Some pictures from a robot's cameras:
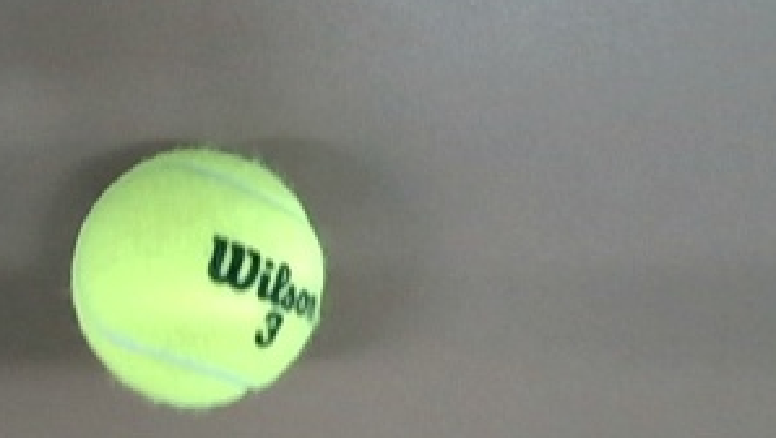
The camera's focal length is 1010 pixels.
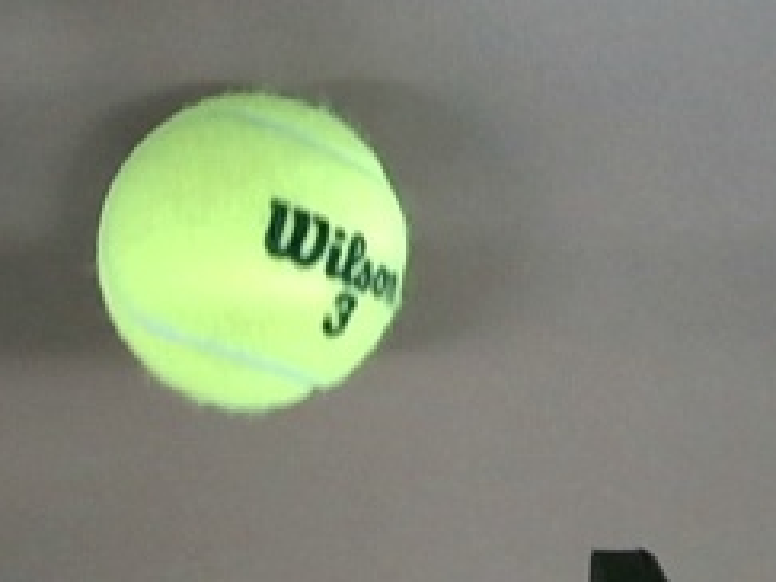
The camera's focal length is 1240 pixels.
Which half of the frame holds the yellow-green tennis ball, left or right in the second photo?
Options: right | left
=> left
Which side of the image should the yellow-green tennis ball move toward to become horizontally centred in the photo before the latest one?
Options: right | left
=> right
